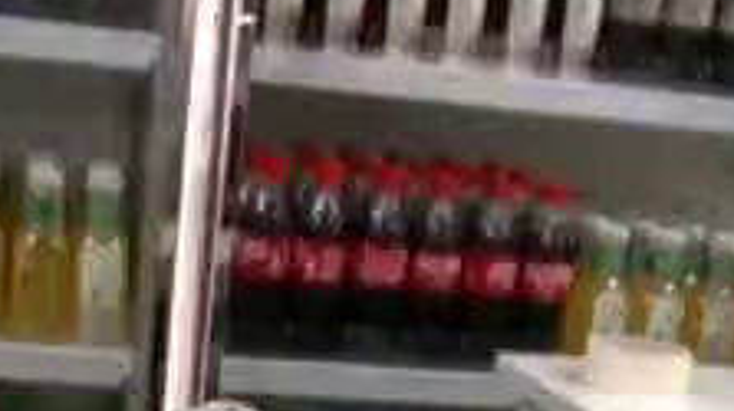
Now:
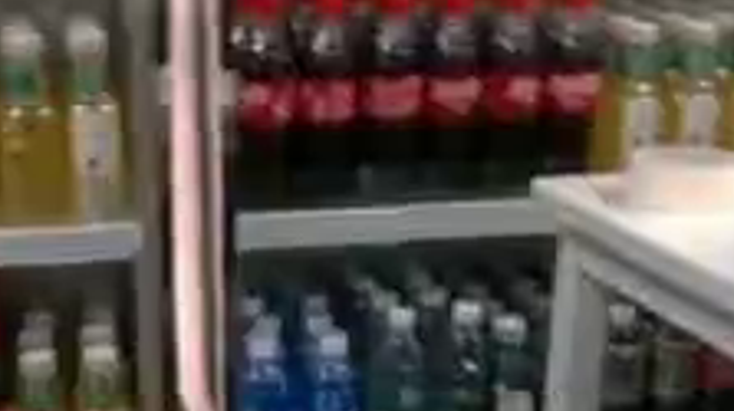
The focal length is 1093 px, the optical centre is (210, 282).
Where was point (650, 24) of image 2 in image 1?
[623, 228]
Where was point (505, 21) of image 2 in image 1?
[490, 209]
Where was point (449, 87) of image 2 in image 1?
[432, 262]
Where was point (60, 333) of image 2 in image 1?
out of view
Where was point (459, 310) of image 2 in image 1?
out of view
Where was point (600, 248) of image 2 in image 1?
out of view
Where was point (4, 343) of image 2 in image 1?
out of view
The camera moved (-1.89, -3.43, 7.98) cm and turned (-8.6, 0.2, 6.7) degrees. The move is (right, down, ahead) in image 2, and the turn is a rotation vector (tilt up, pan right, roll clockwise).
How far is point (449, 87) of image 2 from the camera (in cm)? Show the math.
Match in image 1: (432, 262)
Lens distortion: small
Corrected for the turn = (432, 262) rotated by (8.6, -0.2, -6.7) degrees = (418, 70)
Disparity in x = 418 − 449 = -31 px
Pixels from centre = 418 − 210 = 208 px
Depth = (focal length × move right − pixels from centre × move ahead) ÷ disparity = (1093 × (-1.89) − 208 × 7.98) ÷ (-31) = (-2065.77 − 1659.84) ÷ (-31) = -3725.61 ÷ (-31) = 120.2 cm
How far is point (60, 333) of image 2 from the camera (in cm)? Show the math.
Match in image 1: out of view, so can't triangulate
Depth by eye ≈ 130.5 cm
